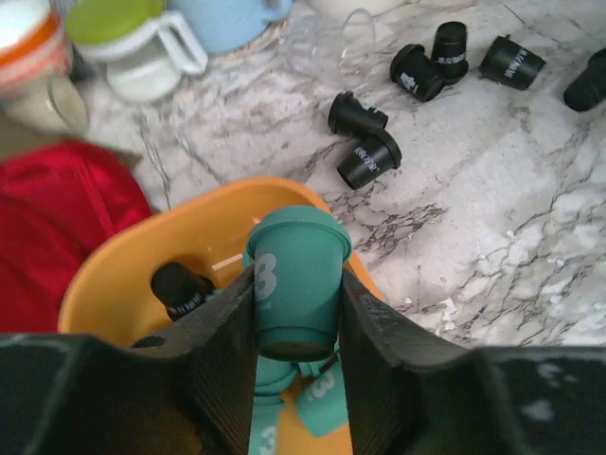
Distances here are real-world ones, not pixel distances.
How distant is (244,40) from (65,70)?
0.629ft

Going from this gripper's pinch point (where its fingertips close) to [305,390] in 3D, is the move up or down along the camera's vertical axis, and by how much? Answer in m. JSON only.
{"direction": "down", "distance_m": 0.072}

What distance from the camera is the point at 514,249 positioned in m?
0.25

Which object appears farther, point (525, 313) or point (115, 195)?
point (115, 195)

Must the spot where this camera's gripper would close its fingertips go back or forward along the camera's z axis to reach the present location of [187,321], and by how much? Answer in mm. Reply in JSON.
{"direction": "back", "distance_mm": 60}

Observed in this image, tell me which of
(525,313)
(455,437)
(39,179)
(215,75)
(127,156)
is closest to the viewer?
(455,437)

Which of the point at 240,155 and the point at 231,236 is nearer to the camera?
the point at 231,236

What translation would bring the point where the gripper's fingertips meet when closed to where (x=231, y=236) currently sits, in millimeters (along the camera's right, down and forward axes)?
(-44, -13, 110)

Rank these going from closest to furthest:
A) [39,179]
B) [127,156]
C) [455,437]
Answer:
[455,437], [39,179], [127,156]

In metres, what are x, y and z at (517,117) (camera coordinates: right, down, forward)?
(0.175, -0.091, 0.299)

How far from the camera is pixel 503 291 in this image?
0.774ft

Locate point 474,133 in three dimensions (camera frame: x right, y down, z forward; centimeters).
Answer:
(13.9, -7.7, 29.8)

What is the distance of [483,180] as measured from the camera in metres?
0.28

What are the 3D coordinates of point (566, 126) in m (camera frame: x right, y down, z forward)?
(0.206, -0.080, 0.286)

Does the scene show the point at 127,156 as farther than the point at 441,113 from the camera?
Yes

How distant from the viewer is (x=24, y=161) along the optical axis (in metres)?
0.29

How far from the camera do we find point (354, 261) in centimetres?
19.0

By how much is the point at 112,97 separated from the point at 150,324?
27.0 cm

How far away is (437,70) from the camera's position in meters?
0.30

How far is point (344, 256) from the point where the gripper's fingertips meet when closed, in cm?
3.0

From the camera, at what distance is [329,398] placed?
0.630 feet

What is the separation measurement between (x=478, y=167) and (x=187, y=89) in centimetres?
29.1

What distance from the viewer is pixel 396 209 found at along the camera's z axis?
0.909ft

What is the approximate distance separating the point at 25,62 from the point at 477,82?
0.42m

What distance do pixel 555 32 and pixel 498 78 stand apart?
9.0 cm

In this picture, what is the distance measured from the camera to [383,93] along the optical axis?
1.099 feet
